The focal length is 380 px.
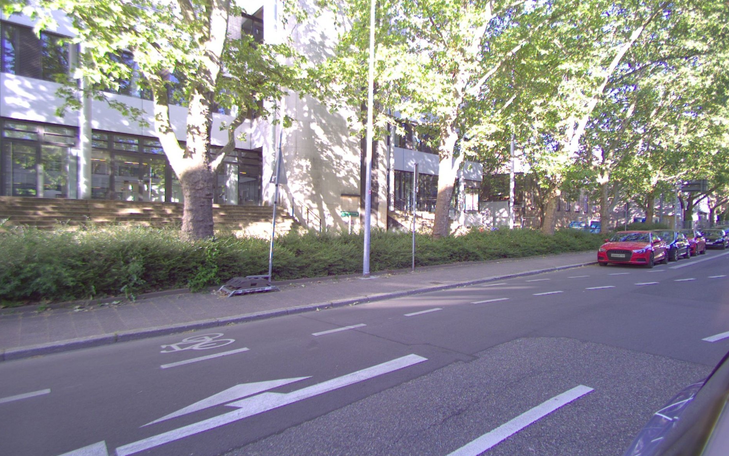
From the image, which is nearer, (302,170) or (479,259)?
(479,259)

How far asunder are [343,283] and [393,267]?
2.49m

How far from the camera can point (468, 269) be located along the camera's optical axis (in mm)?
12493

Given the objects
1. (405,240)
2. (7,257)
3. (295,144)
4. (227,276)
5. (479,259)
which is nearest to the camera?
(7,257)

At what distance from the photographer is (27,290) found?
6.14 m

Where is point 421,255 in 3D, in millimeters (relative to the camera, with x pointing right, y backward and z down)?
(1825, -12437, 854)

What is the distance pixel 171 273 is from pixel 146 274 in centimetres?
44

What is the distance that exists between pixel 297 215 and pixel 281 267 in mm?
10067

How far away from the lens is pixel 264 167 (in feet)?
67.4

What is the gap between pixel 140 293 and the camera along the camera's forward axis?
7.10 m

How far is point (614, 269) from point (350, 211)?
39.3ft

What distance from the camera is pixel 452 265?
13.1 meters

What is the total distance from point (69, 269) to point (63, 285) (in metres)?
0.39

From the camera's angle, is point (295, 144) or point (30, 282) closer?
point (30, 282)

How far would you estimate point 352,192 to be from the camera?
815 inches

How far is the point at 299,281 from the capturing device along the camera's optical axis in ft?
30.7

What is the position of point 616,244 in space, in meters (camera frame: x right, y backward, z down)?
(9.93, -15.36, 0.63)

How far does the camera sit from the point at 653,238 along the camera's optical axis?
15293 millimetres

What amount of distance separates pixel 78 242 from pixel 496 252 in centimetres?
1342

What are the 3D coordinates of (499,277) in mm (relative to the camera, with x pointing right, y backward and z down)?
(4016, -11581, 1417)

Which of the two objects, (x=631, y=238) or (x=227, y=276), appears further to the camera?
(x=631, y=238)

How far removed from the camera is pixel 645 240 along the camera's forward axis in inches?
599

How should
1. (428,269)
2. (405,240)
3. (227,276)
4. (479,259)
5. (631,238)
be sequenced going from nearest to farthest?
(227,276) → (428,269) → (405,240) → (479,259) → (631,238)
